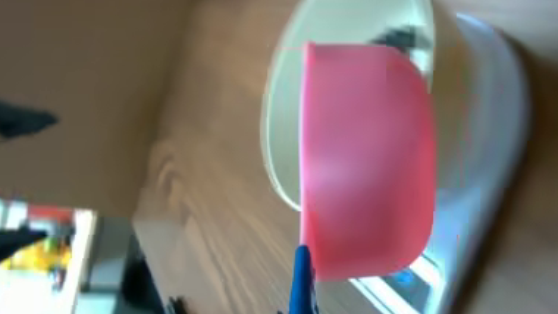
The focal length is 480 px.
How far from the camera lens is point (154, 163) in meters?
1.027

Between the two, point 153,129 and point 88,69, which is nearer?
point 88,69

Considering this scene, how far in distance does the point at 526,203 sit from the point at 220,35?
622 mm

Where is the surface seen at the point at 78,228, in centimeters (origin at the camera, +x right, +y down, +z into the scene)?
(-93.0, 33.4, 227.2)

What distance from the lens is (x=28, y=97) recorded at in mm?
932

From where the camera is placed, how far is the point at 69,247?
234.9 cm

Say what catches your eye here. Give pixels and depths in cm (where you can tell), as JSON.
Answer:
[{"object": "bowl", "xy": [285, 97], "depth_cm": 38.1}, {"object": "scoop", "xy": [369, 178]}]

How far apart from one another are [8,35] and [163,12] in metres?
0.280

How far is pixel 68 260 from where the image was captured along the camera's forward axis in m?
2.354

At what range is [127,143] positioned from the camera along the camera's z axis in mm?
1037

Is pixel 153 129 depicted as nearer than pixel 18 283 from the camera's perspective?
Yes

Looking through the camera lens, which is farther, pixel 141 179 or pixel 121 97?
pixel 141 179

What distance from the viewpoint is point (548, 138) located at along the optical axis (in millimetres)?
278

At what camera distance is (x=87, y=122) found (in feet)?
3.248

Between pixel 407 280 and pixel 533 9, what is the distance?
202mm

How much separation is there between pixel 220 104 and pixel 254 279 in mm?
300

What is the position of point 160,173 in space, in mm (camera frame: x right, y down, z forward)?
(-235, 35, 972)

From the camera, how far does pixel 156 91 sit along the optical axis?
1.024 m
